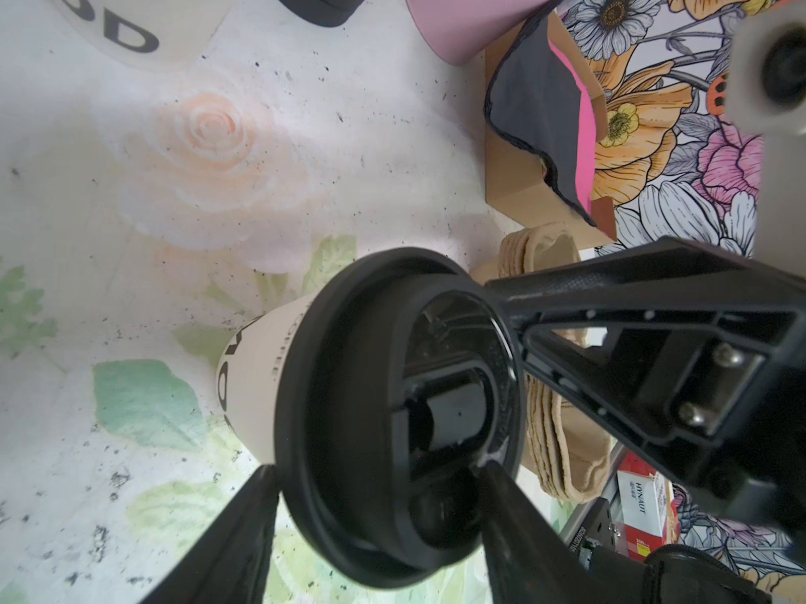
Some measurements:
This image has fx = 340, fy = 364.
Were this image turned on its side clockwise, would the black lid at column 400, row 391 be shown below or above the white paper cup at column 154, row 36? below
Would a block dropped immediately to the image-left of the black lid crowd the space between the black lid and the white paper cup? yes
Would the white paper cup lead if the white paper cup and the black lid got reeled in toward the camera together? no
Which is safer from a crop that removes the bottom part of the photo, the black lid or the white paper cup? the white paper cup
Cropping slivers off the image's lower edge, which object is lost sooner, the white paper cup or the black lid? the black lid
